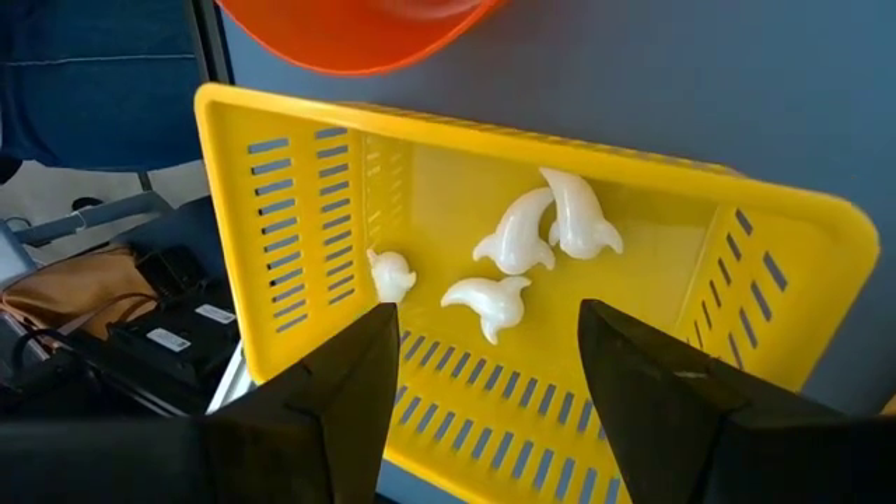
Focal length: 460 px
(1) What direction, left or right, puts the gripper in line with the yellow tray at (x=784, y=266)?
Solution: Right
